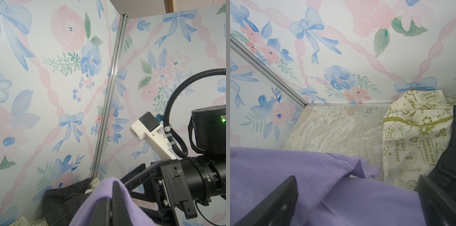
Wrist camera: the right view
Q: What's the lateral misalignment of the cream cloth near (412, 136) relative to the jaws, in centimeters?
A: Just about 16.6 cm to the right.
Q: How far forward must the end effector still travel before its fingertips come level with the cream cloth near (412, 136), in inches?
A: The cream cloth near (412, 136) is 10.0 in ahead.
